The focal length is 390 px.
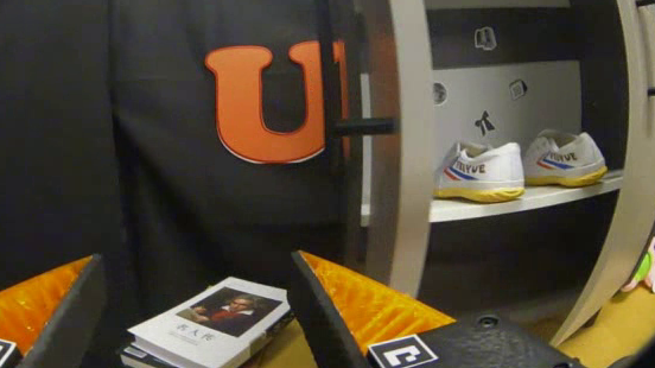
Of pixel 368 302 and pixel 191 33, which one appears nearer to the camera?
pixel 368 302

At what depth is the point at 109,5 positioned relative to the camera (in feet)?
2.371

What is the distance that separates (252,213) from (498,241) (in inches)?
23.30

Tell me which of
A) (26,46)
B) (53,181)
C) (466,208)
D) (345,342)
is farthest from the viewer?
(53,181)

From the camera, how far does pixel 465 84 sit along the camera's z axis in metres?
0.650

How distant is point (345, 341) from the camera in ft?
0.339

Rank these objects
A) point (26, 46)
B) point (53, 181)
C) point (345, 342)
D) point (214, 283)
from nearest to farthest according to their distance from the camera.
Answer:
1. point (345, 342)
2. point (26, 46)
3. point (53, 181)
4. point (214, 283)

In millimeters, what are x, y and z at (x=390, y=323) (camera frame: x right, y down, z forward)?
(23, 51, 113)

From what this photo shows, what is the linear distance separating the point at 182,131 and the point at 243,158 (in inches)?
6.66

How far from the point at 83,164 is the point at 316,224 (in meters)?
0.582

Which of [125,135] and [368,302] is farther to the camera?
[125,135]

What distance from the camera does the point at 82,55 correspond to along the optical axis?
26.25 inches

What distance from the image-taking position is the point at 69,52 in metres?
0.632

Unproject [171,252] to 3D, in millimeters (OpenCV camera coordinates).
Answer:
(-404, 227, 963)

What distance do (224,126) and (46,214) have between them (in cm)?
48.0

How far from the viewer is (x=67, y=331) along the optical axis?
0.093 meters

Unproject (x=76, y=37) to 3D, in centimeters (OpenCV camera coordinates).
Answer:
(-55.2, -35.6, 64.6)

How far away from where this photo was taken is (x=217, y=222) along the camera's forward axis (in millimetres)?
963

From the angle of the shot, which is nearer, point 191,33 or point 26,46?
point 26,46

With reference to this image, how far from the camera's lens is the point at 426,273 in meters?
0.641

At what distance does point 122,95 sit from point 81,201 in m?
0.313

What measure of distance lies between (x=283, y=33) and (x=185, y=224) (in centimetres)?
61.8

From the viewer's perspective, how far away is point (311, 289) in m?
0.140
